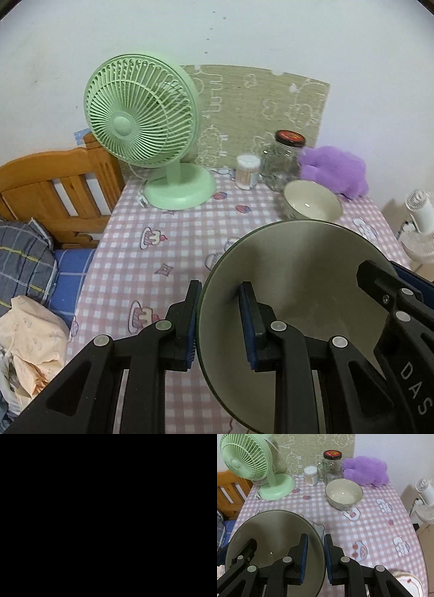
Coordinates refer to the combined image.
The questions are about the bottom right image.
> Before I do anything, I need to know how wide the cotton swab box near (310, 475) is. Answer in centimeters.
5.4
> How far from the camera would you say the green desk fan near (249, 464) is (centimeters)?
27.1
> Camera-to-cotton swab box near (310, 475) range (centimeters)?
44.7
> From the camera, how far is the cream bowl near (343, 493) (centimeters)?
40.4
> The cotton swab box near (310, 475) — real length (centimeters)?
8.6
